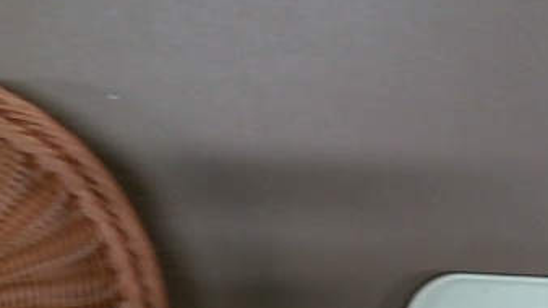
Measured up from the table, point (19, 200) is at 0.6 inches.
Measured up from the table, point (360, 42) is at 0.0 inches.
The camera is 15.0 inches above the table.
